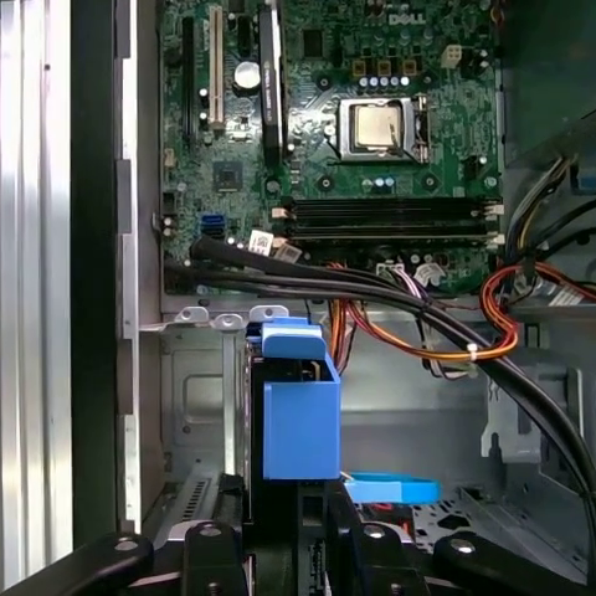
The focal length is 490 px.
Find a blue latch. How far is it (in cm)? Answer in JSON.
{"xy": [366, 487], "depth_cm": 19.1}
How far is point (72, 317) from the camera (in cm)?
20.0
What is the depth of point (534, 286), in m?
0.32
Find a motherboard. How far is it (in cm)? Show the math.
Position in the image: (330, 124)
Edges: (162, 147), (498, 147)
Span in the image = 498 - 162 = 336 px
Actual span: about 24.5 cm
Distance from the camera = focal length * actual span / span in the image = 490 * 24.5 / 336 = 35.7 cm
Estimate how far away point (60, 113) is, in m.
0.38
